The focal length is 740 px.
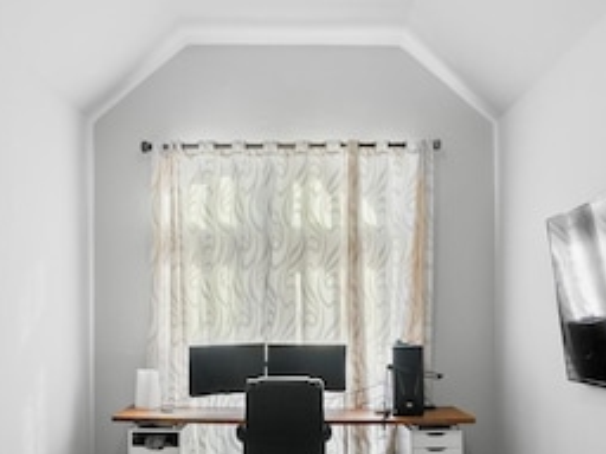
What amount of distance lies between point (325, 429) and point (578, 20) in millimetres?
2518

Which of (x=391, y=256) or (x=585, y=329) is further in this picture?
(x=391, y=256)

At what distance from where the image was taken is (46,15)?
3690 millimetres

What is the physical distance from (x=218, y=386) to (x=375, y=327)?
1113mm

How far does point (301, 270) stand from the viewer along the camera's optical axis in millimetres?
4963

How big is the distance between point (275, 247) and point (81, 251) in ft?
4.24

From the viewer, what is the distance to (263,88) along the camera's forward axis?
16.9 feet

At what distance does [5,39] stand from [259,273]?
2128 mm

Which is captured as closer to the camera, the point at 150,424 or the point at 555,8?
the point at 555,8

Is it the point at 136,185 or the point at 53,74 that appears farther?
the point at 136,185

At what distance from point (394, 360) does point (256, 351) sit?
35.3 inches

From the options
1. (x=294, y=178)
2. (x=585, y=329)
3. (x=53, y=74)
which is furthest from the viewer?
(x=294, y=178)

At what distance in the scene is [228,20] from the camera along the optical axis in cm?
490

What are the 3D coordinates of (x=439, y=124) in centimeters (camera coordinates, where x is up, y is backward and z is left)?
(69, -516, -92)

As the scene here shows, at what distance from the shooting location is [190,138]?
16.8 ft

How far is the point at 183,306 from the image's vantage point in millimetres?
4919

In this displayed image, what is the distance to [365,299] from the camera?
4.95m

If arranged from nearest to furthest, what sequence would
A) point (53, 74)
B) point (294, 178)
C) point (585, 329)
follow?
point (585, 329)
point (53, 74)
point (294, 178)

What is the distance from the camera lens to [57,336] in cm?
436

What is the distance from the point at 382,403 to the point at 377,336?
0.44m

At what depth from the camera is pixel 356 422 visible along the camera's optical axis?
4.28 meters

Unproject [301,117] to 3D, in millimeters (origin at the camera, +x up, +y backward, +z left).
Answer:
(735, -5150, 13)

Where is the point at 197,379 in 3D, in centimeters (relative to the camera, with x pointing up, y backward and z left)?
(-98, -464, 67)
